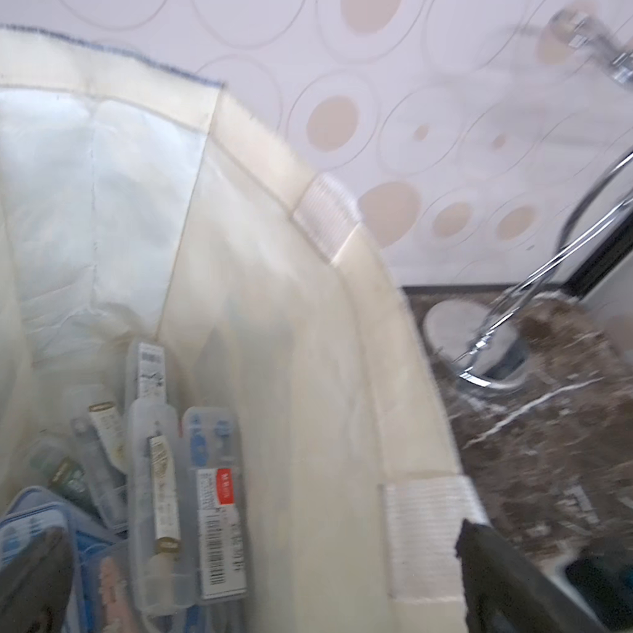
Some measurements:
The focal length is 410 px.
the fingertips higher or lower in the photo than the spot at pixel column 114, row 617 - higher
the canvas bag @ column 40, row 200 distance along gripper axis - 22.7 cm
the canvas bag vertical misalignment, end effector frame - up by 2.5 cm
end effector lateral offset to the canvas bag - left by 15.4 cm
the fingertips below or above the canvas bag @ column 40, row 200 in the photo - below
